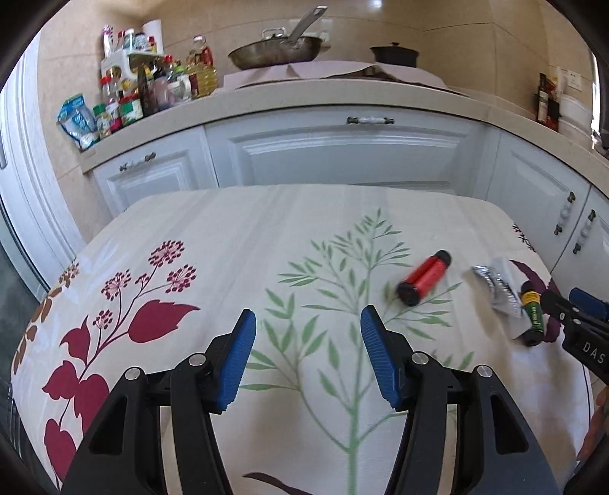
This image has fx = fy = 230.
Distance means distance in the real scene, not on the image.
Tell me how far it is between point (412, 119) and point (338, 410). Best guess: 24.6 inches.
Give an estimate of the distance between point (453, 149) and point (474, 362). Approximately 25.6 inches.
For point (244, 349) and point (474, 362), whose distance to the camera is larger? Point (474, 362) is more distant.
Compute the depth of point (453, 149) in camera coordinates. I'd estimate 21.4 inches.
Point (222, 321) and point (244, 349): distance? It comes to 3.7 inches.
